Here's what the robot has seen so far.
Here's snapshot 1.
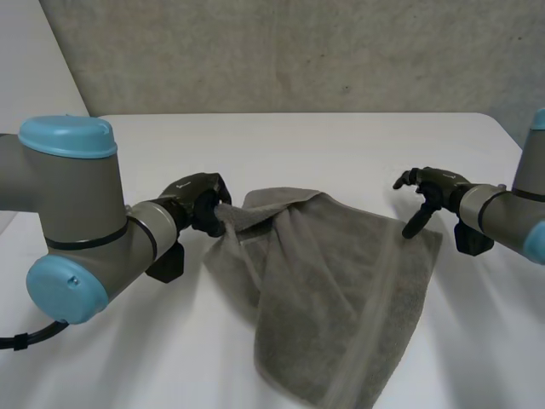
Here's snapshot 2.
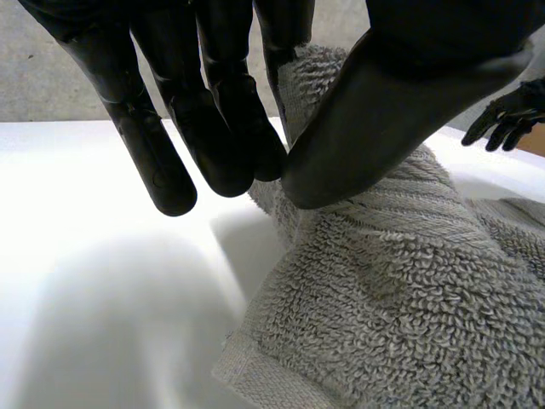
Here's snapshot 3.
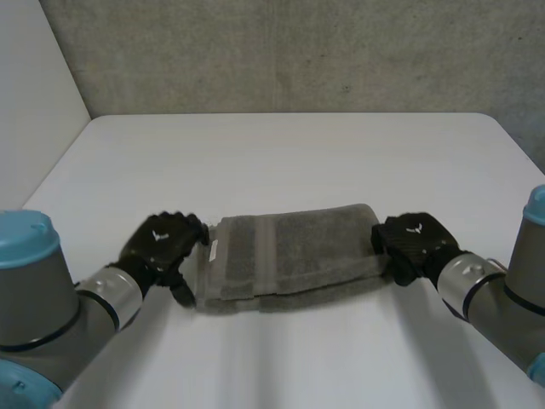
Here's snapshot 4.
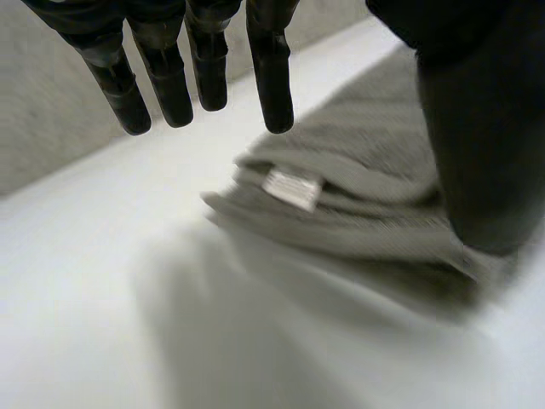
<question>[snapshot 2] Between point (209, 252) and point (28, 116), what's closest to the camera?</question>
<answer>point (209, 252)</answer>
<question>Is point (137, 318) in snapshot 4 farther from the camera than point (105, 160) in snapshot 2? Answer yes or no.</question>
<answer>no</answer>
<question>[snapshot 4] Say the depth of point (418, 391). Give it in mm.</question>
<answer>approx. 199 mm</answer>
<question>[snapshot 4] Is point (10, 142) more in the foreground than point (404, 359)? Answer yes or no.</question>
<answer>no</answer>
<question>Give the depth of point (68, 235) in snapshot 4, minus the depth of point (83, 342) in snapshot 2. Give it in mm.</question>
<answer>181 mm</answer>
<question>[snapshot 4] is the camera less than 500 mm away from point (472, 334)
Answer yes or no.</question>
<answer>yes</answer>
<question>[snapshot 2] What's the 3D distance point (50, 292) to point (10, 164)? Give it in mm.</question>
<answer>approx. 258 mm</answer>
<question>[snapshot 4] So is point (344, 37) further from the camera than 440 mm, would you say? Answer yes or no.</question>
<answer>yes</answer>
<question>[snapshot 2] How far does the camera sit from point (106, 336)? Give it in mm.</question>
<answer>approx. 246 mm</answer>
